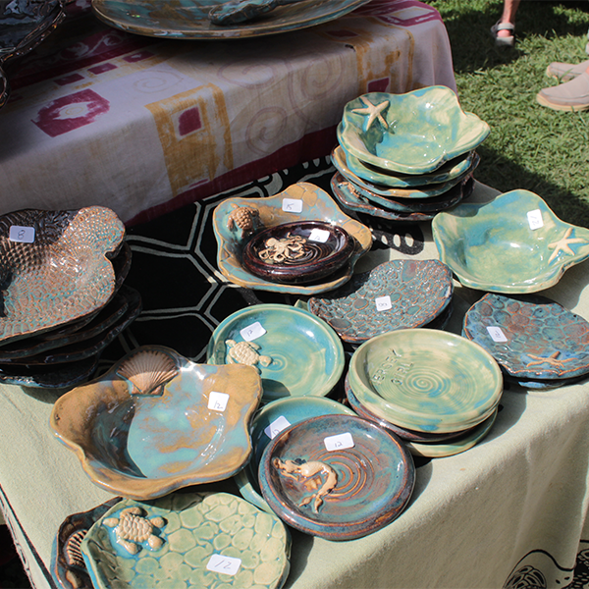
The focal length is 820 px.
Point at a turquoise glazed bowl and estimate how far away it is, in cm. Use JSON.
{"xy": [425, 380], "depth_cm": 71.2}
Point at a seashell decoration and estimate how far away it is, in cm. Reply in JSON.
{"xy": [148, 371], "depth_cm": 71.8}
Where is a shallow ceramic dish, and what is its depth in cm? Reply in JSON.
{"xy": [160, 422], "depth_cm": 70.5}
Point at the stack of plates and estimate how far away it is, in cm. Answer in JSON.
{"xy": [406, 153], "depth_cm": 91.7}
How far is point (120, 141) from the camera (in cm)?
77.7
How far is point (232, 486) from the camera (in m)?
0.664
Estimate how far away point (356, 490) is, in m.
0.643
